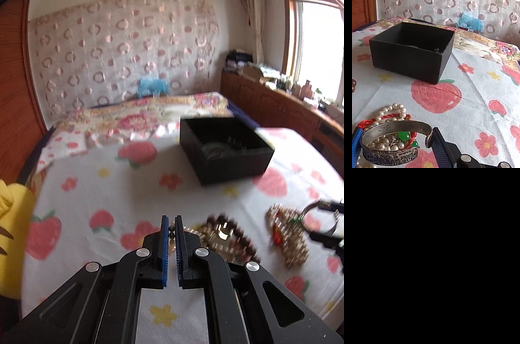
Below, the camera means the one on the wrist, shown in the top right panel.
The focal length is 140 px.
The camera is separated from the white fruit-and-flower cover at <477, 101> by 217 mm.
The camera is separated from point <409, 62> by 216 mm.
The camera is separated from the black open box at <411, 51> by 203 mm.
The camera is separated from point <484, 20> by 1811 mm.
